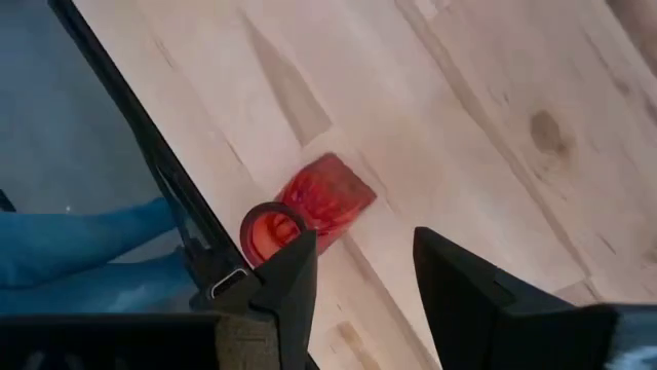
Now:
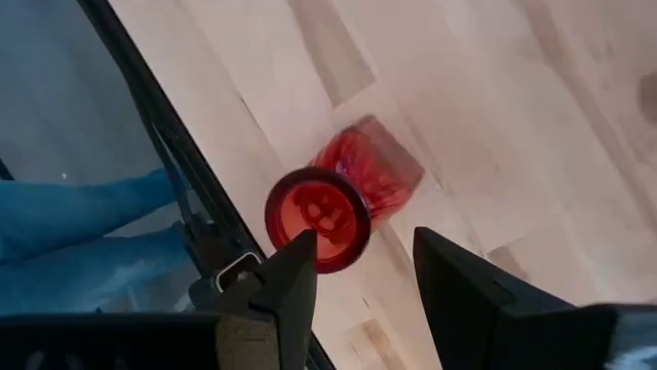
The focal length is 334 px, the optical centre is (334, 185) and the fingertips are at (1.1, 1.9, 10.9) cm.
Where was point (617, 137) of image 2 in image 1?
[520, 161]
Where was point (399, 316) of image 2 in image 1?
[368, 317]
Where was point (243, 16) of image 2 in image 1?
[225, 75]
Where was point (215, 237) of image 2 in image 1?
[210, 256]
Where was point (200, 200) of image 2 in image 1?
[198, 228]
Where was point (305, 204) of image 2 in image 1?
[269, 226]
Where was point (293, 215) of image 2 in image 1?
[262, 238]
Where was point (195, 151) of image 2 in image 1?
[191, 186]
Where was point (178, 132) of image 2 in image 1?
[176, 170]
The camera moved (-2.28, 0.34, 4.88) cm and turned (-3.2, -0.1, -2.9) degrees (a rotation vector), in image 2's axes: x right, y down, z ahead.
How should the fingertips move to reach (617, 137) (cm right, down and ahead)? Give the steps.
In image 1: (520, 161)
Lens distortion: small
Without the rotation = (520, 161) rotated by (3.2, 0.1, 2.9) degrees = (523, 152)
Shift in x = 523 - 617 = -94 px
Pixels from centre = 523 - 334 = 189 px
Depth = (focal length * move right - pixels from centre * move ahead) / shift = (334 * (-2.28) - 189 * 4.88) / (-94) = (-761.52 - 922.32) / (-94) = -1683.84 / (-94) = 17.9 cm
Right of the camera ≈ 15.4 cm
Down from the camera ≈ -2.6 cm
From the fingertips = (right, down, depth) - fingertips = (15.4, -2.6, 17.9) - (1.1, 1.9, 10.9) = (14.3, -4.5, 7.0) cm
Between the fingers? no
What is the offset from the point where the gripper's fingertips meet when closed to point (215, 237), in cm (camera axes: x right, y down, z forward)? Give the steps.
In image 1: (210, 256)
Lens distortion: small
Without the rotation = (210, 256) rotated by (3.2, 0.1, 2.9) degrees = (209, 230)
Shift in y = 230 - 237 = -7 px, too small to triangulate
Depth by eye ≈ 23.0 cm
Right of the camera = (x - centre x) * depth / focal length = (215 - 334) * 23.0 / 334 = -8.2 cm
Down from the camera = (y - centre y) * depth / focal length = (237 - 185) * 23.0 / 334 = 3.6 cm
From the fingertips = (right, down, depth) - fingertips = (-8.2, 3.6, 23.0) - (1.1, 1.9, 10.9) = (-9.3, 1.7, 12.1) cm
Between the fingers? no
